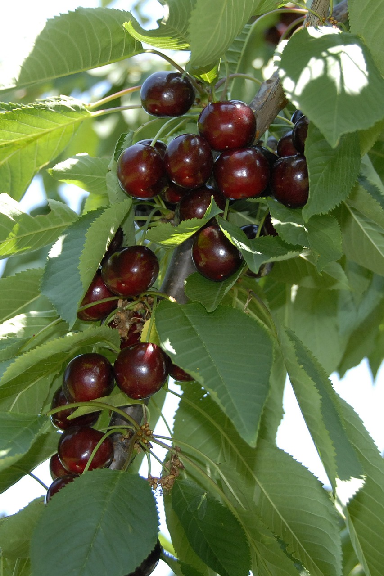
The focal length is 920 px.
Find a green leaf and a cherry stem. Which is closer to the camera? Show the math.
Green leaf: at (221, 357), depth ≈ 34.8 cm
Cherry stem: at (112, 97), depth ≈ 49.1 cm
Depths: 34.8 < 49.1
Answer: green leaf
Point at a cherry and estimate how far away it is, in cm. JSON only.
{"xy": [141, 370], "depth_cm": 37.9}
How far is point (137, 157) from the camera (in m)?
0.42
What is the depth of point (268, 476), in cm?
42.5
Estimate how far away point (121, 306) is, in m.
0.42
